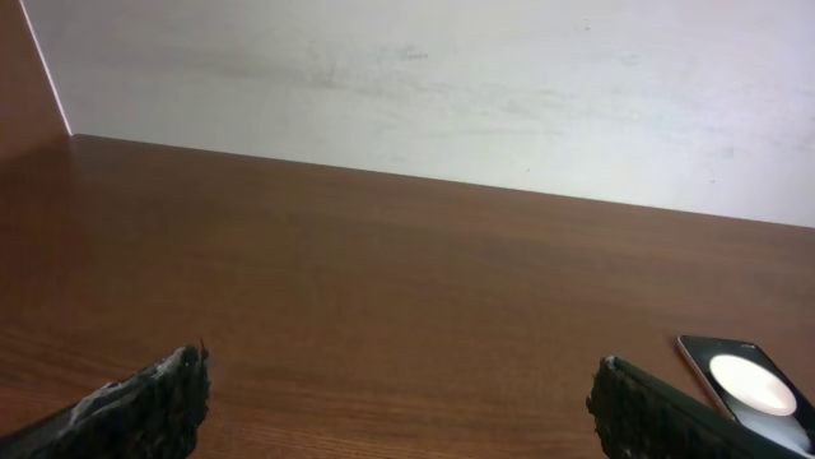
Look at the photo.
(1) If the end effector travels 30 centimeters straight along where it's pointed, does it stop short of the phone located at <757, 397>? Return a boolean.
Solution: False
(2) Relative to where the hand is now, is the phone located at <757, 397> left or right?
Solution: That's right.
(3) To aim at the phone located at <757, 397>, must I shift up or down in what my camera sees?
Solution: Down, in the image.
